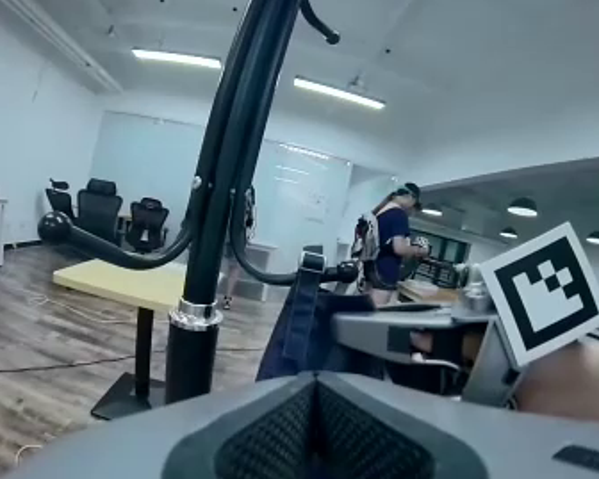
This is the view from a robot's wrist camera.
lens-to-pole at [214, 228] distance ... 0.23 m.
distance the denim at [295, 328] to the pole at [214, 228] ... 0.11 m.
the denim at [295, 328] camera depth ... 0.21 m.
